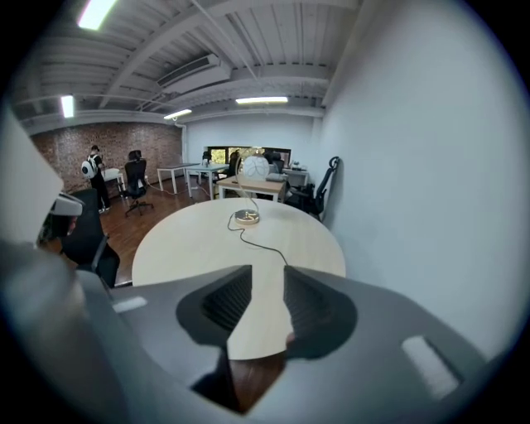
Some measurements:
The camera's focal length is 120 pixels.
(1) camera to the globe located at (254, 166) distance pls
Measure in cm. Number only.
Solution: 54.0
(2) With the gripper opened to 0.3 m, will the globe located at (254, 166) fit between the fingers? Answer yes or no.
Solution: Yes.
